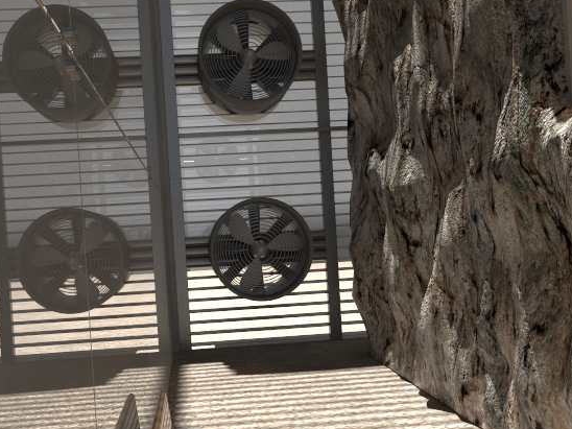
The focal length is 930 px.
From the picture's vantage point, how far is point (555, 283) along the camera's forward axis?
6588 mm

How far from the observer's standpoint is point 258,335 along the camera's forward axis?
618 inches

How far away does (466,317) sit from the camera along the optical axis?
8726mm

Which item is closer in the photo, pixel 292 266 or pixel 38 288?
pixel 38 288

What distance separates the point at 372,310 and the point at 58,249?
10.4m

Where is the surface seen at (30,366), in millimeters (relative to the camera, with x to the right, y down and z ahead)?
(-577, 345, 2082)

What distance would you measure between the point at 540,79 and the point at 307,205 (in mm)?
9444

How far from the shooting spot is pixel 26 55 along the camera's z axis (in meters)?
2.32

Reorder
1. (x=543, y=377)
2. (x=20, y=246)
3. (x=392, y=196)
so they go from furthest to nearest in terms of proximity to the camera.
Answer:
(x=392, y=196), (x=543, y=377), (x=20, y=246)

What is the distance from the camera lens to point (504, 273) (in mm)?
7613

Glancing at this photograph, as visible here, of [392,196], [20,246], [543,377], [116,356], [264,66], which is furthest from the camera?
[264,66]

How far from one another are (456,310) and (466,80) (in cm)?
225

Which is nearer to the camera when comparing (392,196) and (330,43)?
(392,196)

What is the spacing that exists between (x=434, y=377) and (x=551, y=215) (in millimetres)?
3478

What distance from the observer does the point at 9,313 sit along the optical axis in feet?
6.20

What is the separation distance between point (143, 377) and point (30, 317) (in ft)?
13.8

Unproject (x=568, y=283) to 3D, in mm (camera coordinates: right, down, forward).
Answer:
(1962, 479, 6400)

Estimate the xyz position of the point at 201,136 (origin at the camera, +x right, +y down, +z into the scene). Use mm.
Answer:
(-1391, -1291, 15431)

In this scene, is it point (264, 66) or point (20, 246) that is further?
point (264, 66)

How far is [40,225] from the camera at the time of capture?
2.35 m

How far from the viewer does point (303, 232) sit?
14729 mm

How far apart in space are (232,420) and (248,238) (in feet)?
18.8

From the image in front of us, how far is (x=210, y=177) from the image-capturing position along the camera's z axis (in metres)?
15.5
